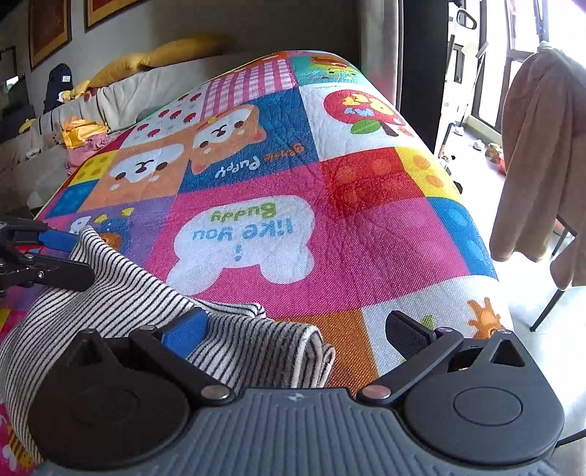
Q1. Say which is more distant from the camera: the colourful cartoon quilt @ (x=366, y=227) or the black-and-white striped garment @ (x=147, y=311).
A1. colourful cartoon quilt

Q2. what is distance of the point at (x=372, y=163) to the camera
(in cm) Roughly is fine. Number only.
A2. 29

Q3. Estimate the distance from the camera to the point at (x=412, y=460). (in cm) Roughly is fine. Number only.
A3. 4

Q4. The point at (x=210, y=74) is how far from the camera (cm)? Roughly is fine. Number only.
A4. 98

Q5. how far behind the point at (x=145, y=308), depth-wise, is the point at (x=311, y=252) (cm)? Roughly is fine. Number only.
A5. 12

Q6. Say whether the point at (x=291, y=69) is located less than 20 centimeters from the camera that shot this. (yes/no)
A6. no

